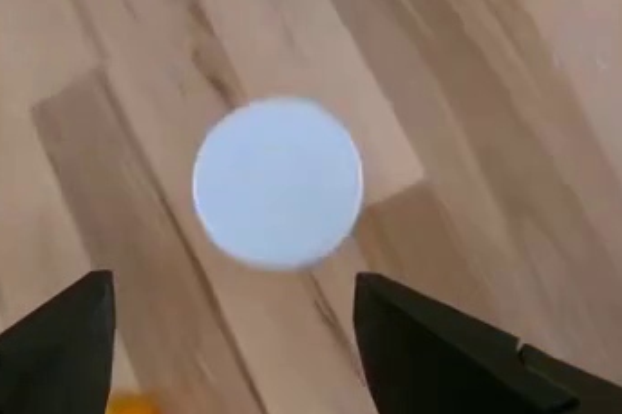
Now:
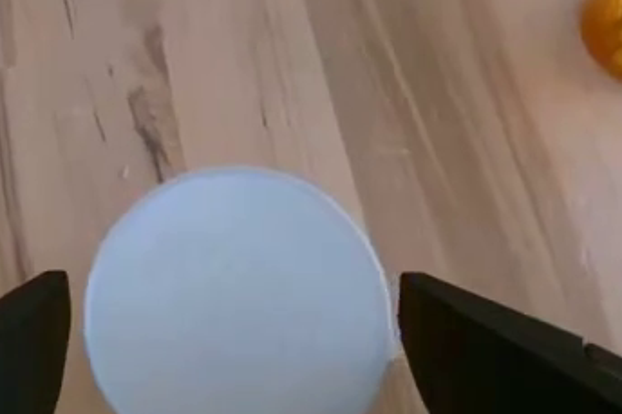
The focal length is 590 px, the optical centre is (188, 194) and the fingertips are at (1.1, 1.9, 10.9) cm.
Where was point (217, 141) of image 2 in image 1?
[263, 66]
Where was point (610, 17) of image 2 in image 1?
out of view
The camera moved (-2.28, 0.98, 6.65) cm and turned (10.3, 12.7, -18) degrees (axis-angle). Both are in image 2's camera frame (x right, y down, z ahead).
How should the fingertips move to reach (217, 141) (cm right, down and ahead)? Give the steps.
Match in image 1: (263, 66)
Lens distortion: small
With the camera's turn undone = (263, 66) rotated by (-10.3, -12.7, 18) degrees = (152, 182)
Parallax in x = 152 − 217 = -65 px
Pixels from centre = 152 − 188 = -36 px
Depth = (focal length × move right − pixels from centre × move ahead) / parallax = (590 × (-2.28) − (-36) × 6.65) / (-65) = (-1345.2 − (-239.4)) / (-65) = -1105.8 / (-65) = 17.0 cm
Right of the camera = (x − centre x) × depth / focal length = (217 − 188) × 17.0 / 590 = 0.8 cm
Down from the camera = (y − centre y) × depth / focal length = (141 − 194) × 17.0 / 590 = -1.5 cm
From the fingertips = (right, down, depth) − fingertips = (0.8, -1.5, 17.0) − (1.1, 1.9, 10.9) = (-0.3, -3.4, 6.1) cm
If I closed now, would that point be between the fingertips? no
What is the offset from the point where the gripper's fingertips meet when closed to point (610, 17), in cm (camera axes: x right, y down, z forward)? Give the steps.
Match in image 1: out of view, so can't triangulate
Estimated depth ≈ 15.8 cm
Right of the camera = (x − centre x) × depth / focal length = (610 − 188) × 15.8 / 590 = 11.3 cm
Down from the camera = (y − centre y) × depth / focal length = (17 − 194) × 15.8 / 590 = -4.7 cm
From the fingertips = (right, down, depth) − fingertips = (11.3, -4.7, 15.8) − (1.1, 1.9, 10.9) = (10.2, -6.6, 4.9) cm
If I closed now, would that point be between the fingertips? no
